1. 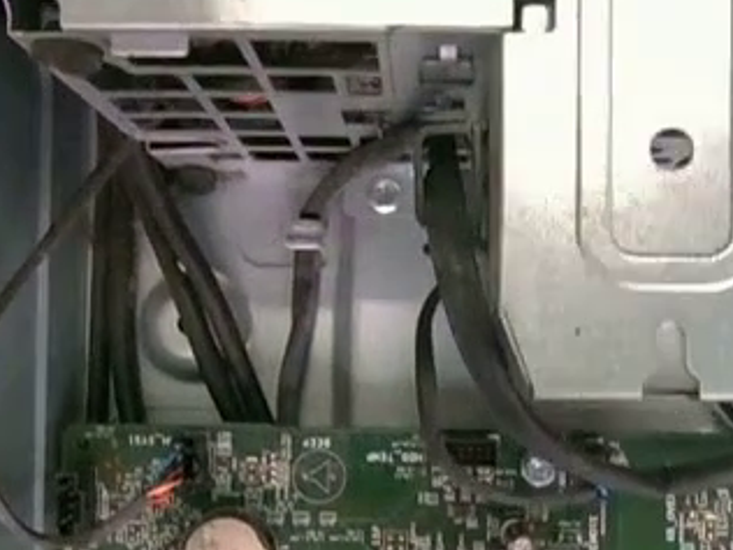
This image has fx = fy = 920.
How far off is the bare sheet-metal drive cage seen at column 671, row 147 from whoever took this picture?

0.135 meters.

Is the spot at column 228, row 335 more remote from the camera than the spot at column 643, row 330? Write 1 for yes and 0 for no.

1

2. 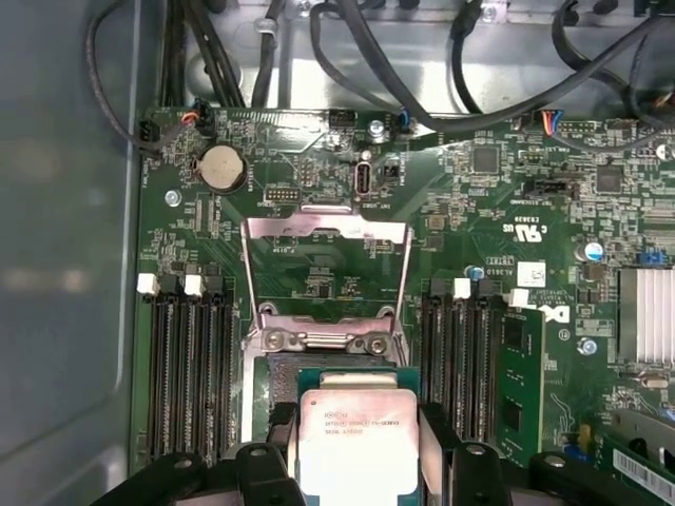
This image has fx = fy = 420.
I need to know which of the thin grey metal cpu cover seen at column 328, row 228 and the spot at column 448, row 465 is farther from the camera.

The thin grey metal cpu cover seen at column 328, row 228.

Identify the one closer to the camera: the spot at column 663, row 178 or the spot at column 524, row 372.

The spot at column 524, row 372.

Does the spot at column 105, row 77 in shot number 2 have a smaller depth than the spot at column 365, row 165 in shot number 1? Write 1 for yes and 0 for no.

1

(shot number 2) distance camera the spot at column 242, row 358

0.192 meters.

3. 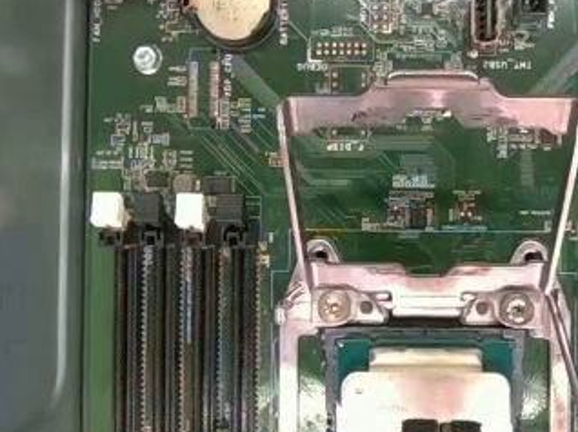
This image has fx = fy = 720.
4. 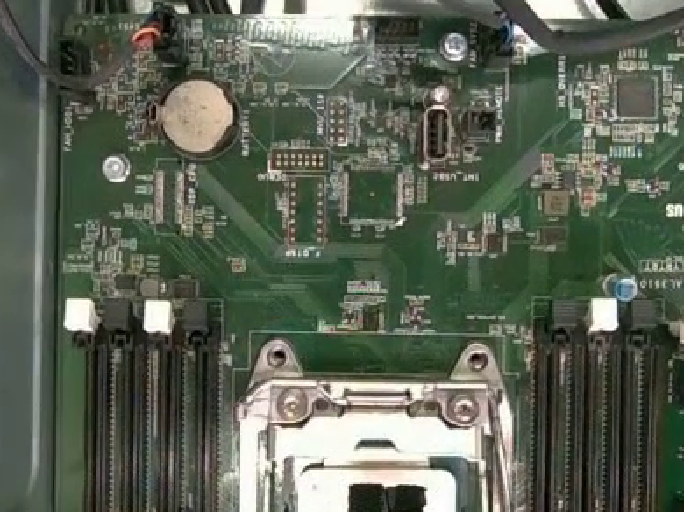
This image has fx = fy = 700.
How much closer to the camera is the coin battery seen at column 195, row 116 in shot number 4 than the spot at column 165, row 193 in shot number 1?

0.033 meters.

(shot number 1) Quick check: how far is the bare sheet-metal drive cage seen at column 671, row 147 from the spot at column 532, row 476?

0.097 meters.

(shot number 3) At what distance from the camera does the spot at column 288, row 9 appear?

0.191 meters.

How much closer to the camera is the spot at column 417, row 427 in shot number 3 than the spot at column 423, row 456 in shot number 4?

0.036 meters.

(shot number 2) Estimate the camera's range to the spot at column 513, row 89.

0.210 meters.

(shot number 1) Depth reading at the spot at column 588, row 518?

0.205 meters.

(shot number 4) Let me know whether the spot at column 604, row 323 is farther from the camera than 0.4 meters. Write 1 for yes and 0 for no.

0

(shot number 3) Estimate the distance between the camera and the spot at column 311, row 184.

0.191 meters.

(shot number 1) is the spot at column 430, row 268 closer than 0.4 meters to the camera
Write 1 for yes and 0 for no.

1

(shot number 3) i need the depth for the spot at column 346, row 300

0.186 meters.

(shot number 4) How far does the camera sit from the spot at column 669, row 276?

0.194 meters.

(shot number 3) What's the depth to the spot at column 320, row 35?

0.190 meters.

